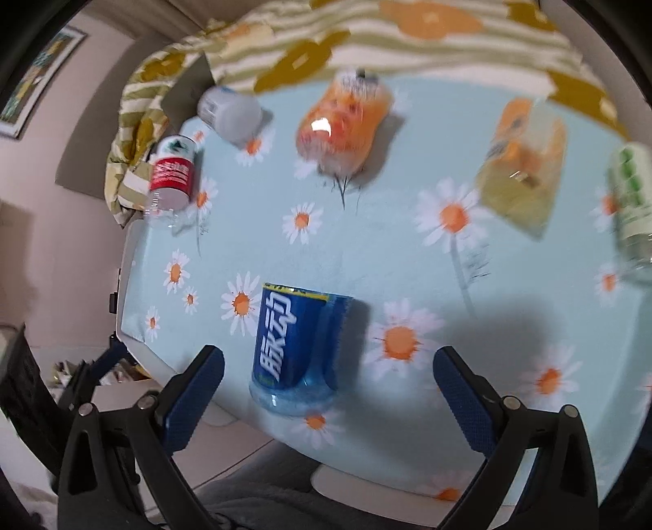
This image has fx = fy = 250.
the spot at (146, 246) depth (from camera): 13 in
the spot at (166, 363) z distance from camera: 11 in
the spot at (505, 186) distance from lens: 5 in
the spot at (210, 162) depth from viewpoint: 11 in
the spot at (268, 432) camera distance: 8 in
